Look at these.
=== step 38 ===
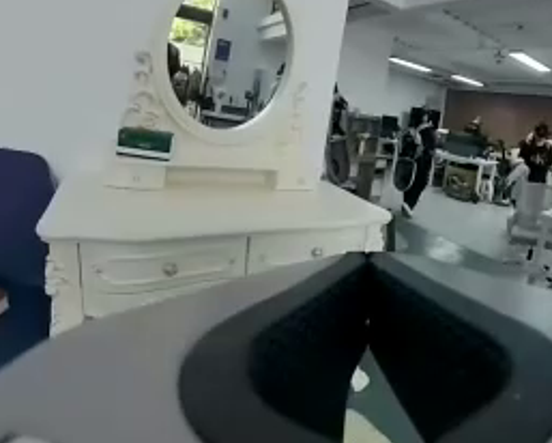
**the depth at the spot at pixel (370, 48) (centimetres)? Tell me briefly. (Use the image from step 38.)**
The camera is 400 cm from the spot at pixel (370, 48).

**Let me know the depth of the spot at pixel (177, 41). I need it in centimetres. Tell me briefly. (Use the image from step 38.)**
It's 95 cm away.

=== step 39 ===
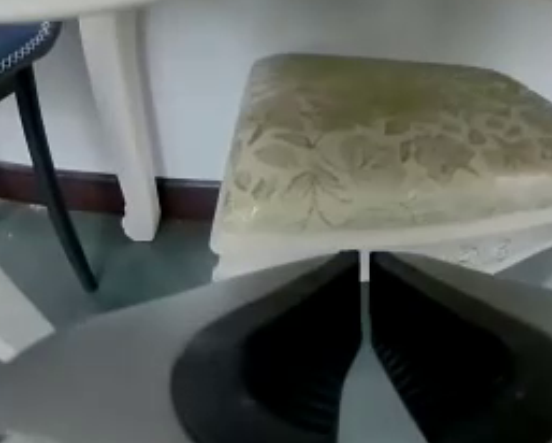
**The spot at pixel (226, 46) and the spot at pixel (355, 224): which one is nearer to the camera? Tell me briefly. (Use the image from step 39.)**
Should be the spot at pixel (355, 224).

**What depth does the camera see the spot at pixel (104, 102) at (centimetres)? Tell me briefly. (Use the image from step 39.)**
Roughly 44 cm from the viewpoint.

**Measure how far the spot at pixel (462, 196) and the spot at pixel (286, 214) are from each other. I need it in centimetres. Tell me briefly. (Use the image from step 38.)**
That's roughly 511 cm.

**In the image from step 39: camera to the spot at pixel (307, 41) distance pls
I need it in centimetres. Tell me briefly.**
Roughly 45 cm.

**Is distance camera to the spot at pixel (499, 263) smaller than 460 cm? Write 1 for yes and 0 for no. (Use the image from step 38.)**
1

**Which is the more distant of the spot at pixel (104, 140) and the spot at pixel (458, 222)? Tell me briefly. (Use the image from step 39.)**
The spot at pixel (104, 140) is further.

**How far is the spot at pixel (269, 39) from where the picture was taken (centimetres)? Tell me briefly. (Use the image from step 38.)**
The depth is 105 cm.

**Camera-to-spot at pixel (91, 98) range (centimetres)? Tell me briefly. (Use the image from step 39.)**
Roughly 52 cm.

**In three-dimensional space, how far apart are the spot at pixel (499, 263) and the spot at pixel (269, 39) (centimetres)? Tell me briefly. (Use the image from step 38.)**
Approximately 255 cm.

